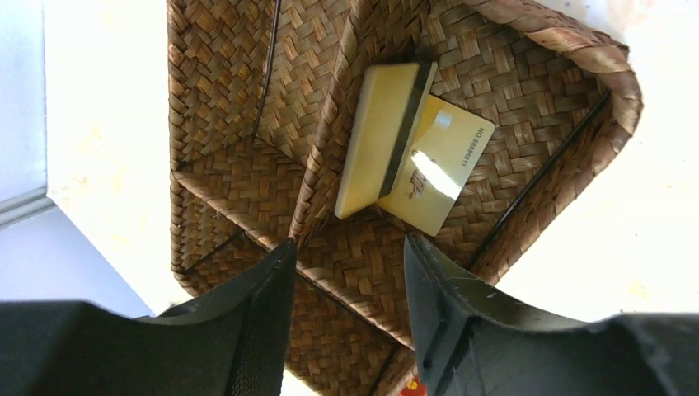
My fingers vs the thin tan-gold card seen at (452, 134): how far apart, left to right? Report lengths in cm. Just the number. Positive means right. 5.5
In 3D, how far are the fingertips from the wicker basket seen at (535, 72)? Report lengths in cm. Just the number. 12.0
How far is it, along the gripper's heading, from the fingertips to the thin tan-gold card seen at (452, 134)? Report lengths in cm. Just the number. 7.7
